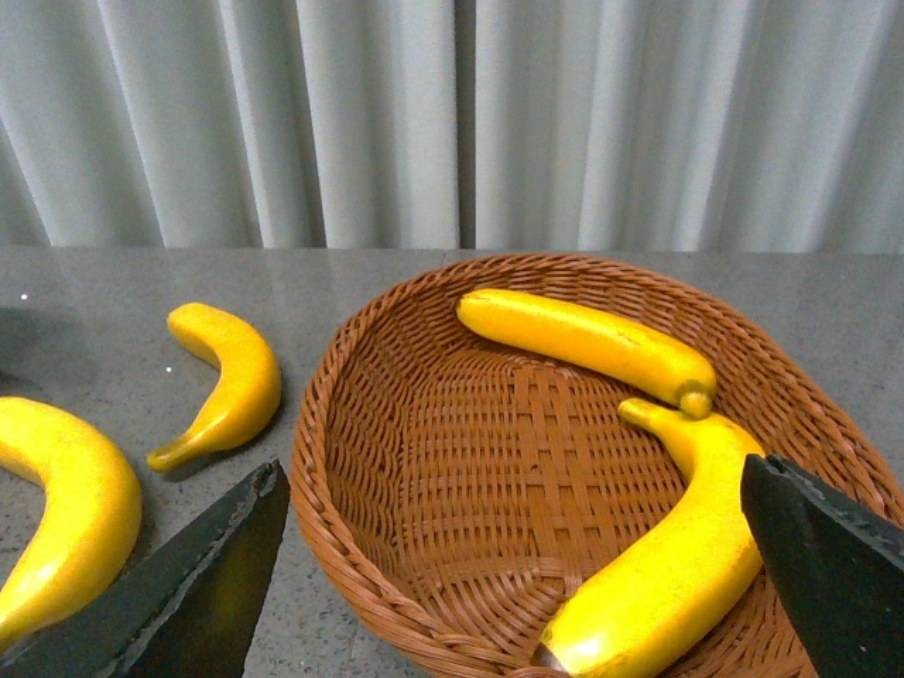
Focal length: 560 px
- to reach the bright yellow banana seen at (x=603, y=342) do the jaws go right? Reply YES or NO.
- YES
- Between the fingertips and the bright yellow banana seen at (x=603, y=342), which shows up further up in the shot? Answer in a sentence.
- In the shot, the bright yellow banana seen at (x=603, y=342) appears further up.
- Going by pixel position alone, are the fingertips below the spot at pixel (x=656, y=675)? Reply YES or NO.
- NO.
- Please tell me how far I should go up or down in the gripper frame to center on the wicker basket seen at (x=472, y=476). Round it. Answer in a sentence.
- The TCP, moving up or down in the tool frame to center on the wicker basket seen at (x=472, y=476), needs to go 0.15 m down.
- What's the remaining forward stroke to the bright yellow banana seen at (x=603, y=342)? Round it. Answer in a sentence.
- The bright yellow banana seen at (x=603, y=342) lies ahead of the gripper tips, along the gripper axis, by 0.24 m.
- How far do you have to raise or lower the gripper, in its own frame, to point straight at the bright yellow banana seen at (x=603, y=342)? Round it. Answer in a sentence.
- For the arm to point straight at the bright yellow banana seen at (x=603, y=342), its up/down shift in gripper coordinates is 0.11 m down.
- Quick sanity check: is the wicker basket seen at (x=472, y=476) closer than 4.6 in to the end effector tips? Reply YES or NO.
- NO
